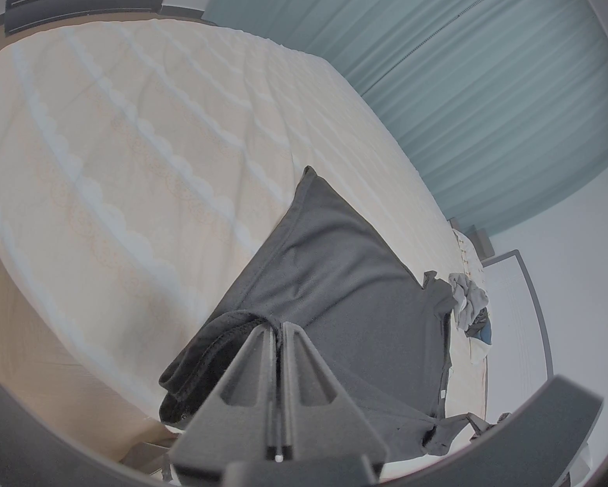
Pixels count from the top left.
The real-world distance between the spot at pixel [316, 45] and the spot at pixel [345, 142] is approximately 1.266m.
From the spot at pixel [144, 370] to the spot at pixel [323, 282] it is 0.180m.
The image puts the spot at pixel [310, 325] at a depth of 0.193m.
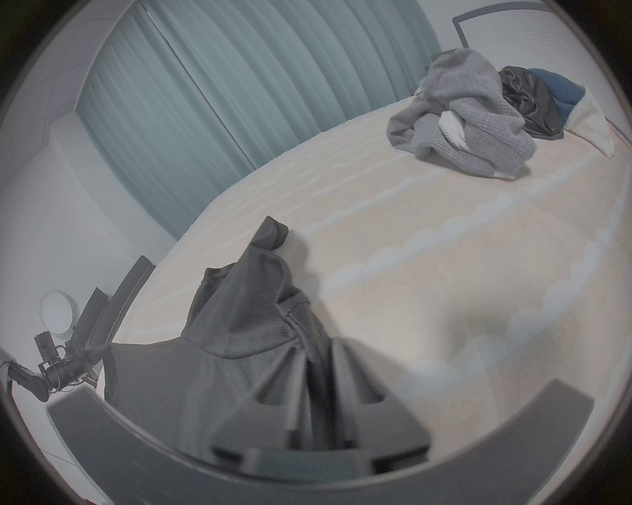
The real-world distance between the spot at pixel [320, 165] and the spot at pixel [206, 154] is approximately 1.326m.
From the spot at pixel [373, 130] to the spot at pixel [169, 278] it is 0.695m.
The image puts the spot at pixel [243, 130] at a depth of 1.017m.
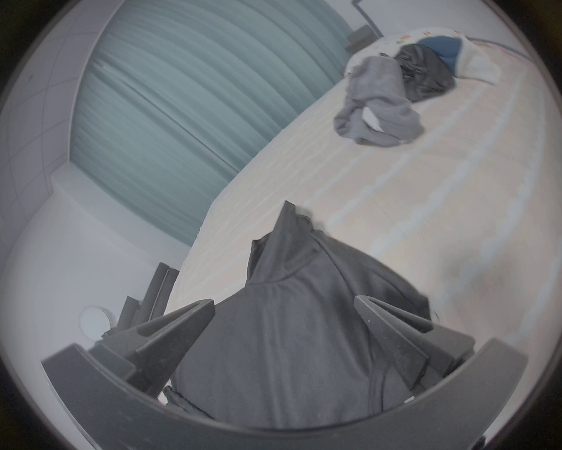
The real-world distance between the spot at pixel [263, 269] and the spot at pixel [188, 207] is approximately 1.818m.
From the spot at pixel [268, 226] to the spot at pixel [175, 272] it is 2.235m.
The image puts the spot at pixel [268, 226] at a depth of 0.343m.
